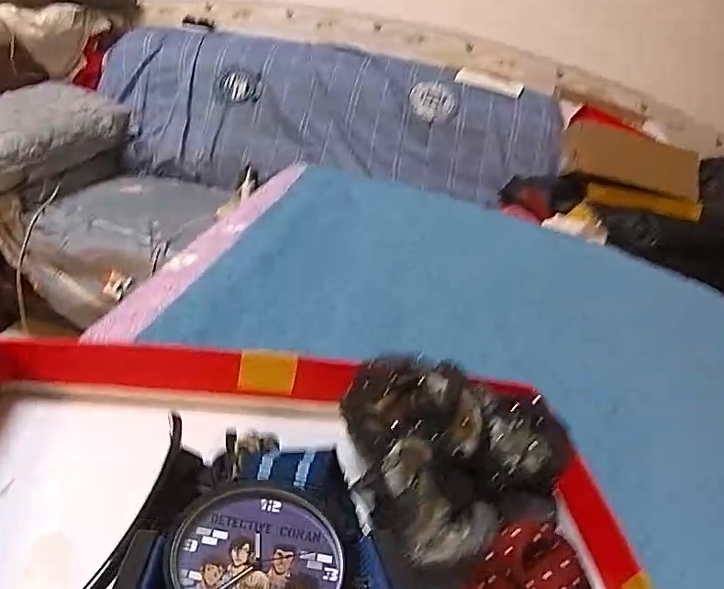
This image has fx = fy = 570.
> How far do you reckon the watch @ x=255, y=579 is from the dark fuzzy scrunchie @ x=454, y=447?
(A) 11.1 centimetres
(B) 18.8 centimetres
A
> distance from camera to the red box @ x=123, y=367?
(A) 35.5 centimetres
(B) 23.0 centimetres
B
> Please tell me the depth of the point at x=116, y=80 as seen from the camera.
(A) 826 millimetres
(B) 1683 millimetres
B
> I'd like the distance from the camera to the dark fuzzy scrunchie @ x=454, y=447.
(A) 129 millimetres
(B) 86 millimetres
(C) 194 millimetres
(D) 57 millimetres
C
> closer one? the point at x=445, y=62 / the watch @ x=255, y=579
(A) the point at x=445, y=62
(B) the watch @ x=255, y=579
B
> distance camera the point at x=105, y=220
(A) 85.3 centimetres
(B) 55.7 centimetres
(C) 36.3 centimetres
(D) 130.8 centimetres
D
